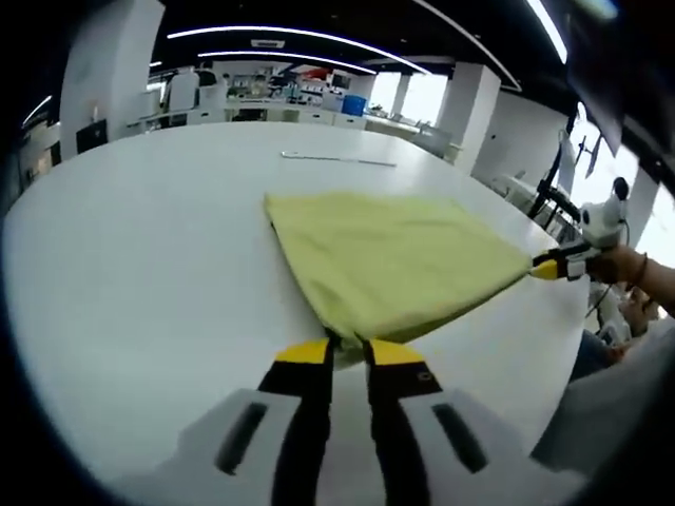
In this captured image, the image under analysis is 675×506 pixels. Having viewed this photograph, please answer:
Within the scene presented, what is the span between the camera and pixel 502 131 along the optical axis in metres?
3.621

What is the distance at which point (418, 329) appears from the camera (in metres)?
0.158

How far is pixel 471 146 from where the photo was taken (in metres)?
3.615

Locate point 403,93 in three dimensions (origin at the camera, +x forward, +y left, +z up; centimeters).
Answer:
(526.8, -166.2, 455.5)

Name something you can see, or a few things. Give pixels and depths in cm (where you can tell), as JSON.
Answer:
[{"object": "yellow garment", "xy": [396, 264], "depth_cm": 21.8}, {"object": "thin strip", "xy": [338, 159], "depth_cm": 48.6}, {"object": "white table", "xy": [137, 242]}]

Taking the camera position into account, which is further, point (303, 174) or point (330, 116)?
point (330, 116)

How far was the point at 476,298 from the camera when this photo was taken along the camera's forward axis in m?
0.198

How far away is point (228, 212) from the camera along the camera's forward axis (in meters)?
0.231

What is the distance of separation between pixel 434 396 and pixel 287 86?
21.149ft

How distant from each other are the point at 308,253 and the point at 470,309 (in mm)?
165

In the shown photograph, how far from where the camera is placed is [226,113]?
1.733 m

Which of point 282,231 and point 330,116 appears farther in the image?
point 330,116

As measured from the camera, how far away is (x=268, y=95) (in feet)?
14.929

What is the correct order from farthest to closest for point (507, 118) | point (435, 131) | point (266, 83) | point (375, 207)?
point (266, 83) > point (507, 118) > point (435, 131) > point (375, 207)

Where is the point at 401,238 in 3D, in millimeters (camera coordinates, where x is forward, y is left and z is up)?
(257, -64, 11)

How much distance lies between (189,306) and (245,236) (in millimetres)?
94

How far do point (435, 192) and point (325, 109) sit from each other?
2.785 m

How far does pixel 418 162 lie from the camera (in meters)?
0.680
